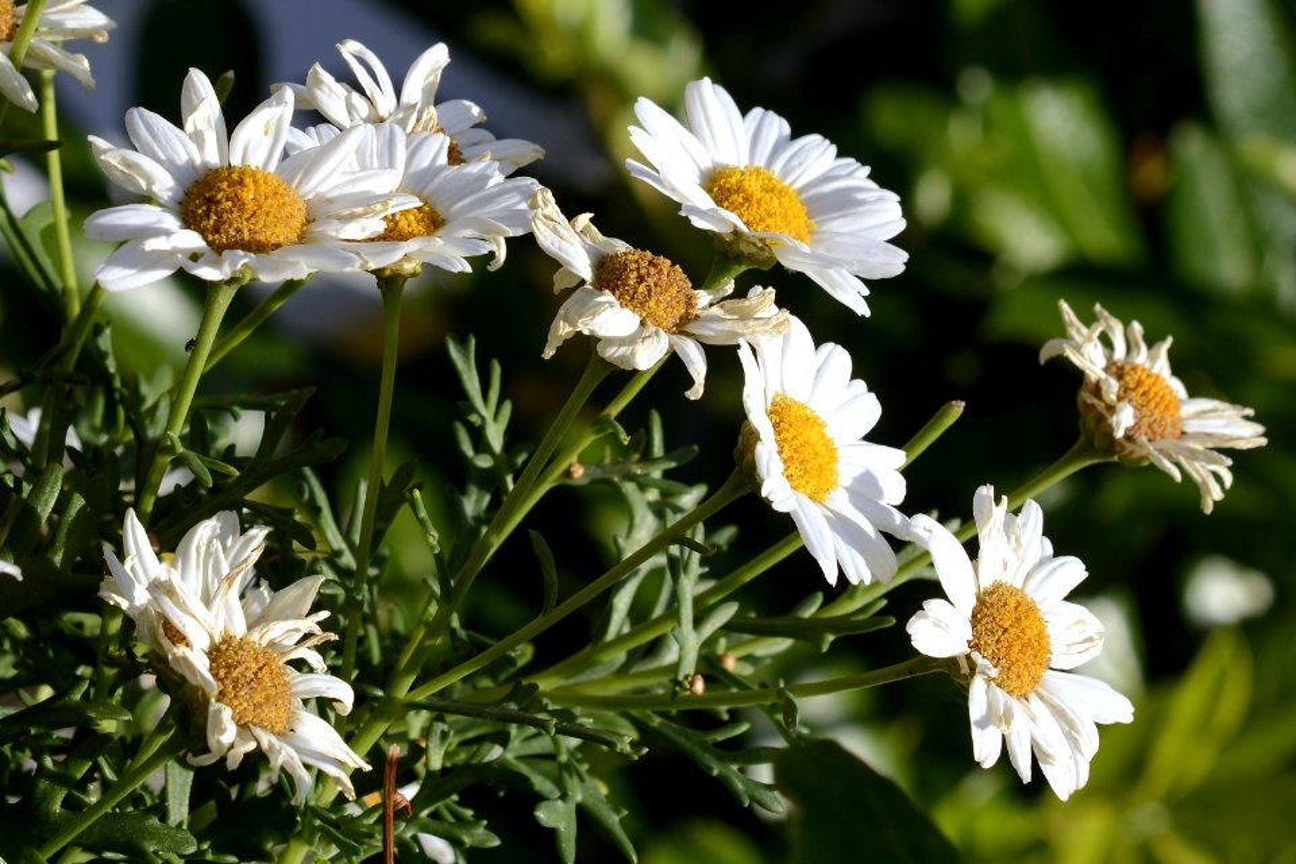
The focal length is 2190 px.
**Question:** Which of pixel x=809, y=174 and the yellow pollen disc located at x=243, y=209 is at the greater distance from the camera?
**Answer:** That would be pixel x=809, y=174.

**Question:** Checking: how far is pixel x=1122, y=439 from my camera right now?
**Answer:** I'd estimate 0.303 metres.

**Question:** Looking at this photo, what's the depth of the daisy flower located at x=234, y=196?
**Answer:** The depth is 0.251 metres.

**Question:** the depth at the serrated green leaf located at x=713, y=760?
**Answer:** Maybe 0.278 metres.

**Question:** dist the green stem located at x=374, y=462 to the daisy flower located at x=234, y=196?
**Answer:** Roughly 0.043 metres in a straight line.

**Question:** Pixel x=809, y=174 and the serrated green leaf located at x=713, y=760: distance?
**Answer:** ~0.084 metres

